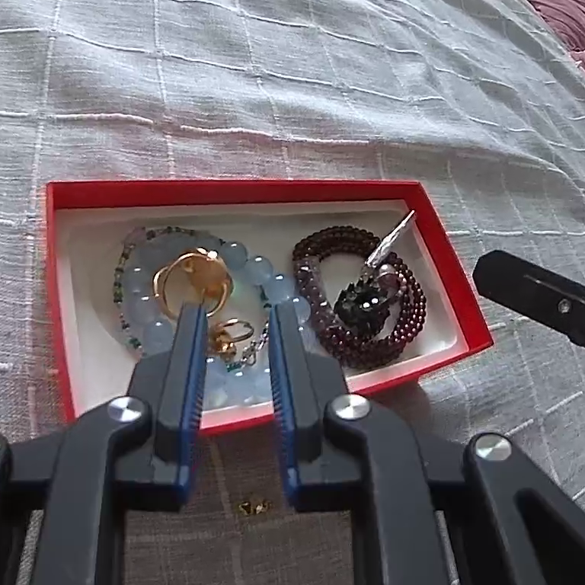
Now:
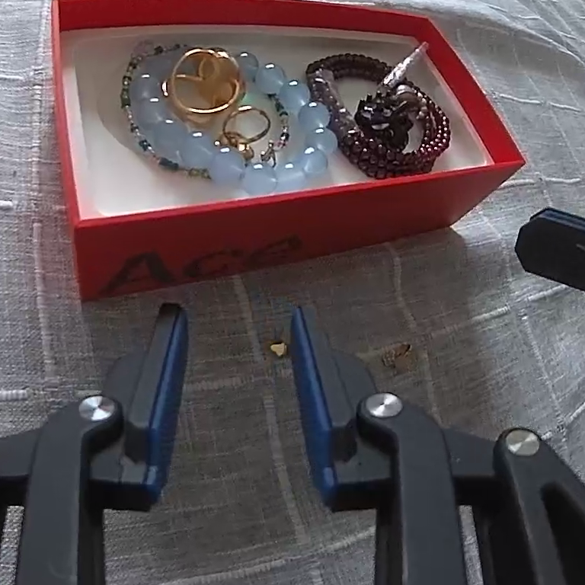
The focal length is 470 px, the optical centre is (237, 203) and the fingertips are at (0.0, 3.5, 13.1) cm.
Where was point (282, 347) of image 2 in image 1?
[248, 506]
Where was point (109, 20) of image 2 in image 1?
[103, 201]
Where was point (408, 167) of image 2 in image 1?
[380, 355]
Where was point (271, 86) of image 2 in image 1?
[258, 279]
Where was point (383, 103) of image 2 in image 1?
[363, 293]
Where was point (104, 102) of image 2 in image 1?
[96, 287]
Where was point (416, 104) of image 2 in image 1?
[396, 285]
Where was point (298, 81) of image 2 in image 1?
[285, 274]
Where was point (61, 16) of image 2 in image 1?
[55, 197]
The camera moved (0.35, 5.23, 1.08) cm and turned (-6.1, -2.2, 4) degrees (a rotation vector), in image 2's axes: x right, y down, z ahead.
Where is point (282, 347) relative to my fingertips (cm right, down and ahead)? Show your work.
Same point in image 1: (248, 506)
Lens distortion: too large to triangulate
Depth by eye ~ 16.2 cm
Right of the camera ~ 1.6 cm
Down from the camera ~ 5.2 cm
Offset = (right, down, depth) - fingertips = (1.6, 5.2, 16.2) - (0.0, 3.5, 13.1) = (1.6, 1.7, 3.1) cm
Between the fingers? no
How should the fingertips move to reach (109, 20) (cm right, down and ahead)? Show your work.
Same point in image 1: (103, 201)
Lens distortion: too large to triangulate
Depth by eye ~ 15.9 cm
Right of the camera ~ -4.7 cm
Down from the camera ~ -6.7 cm
Offset = (right, down, depth) - fingertips = (-4.7, -6.7, 15.9) - (0.0, 3.5, 13.1) = (-4.7, -10.2, 2.8) cm
Between the fingers? no
